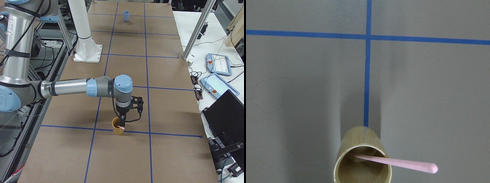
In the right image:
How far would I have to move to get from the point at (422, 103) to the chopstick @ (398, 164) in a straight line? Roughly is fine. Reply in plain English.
It comes to 195 millimetres.
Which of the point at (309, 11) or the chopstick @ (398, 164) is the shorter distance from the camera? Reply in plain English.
The chopstick @ (398, 164), it seems.
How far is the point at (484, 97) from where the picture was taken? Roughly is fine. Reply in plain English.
The point at (484, 97) sits about 387 millimetres away.
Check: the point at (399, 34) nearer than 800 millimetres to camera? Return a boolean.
true
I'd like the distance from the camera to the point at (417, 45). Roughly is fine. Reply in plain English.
Roughly 376 millimetres from the viewpoint.
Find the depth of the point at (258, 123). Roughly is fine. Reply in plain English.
Looks like 355 millimetres.
